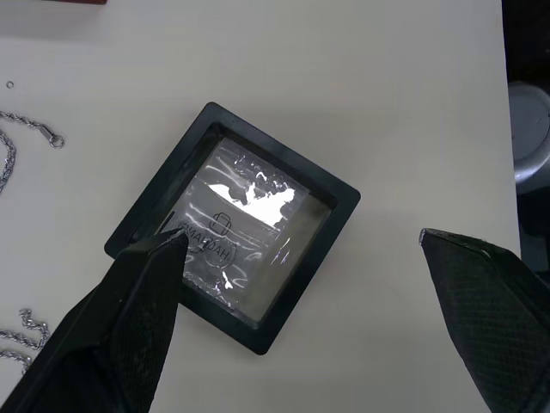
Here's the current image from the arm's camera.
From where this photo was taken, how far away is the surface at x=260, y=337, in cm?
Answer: 12.3
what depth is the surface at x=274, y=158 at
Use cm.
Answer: 13.4
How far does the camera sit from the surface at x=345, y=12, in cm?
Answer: 16.9
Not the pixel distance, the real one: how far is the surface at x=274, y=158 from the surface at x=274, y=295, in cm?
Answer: 5.3
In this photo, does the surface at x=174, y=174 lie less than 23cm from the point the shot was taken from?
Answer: Yep.
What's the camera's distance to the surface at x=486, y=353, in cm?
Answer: 7.1
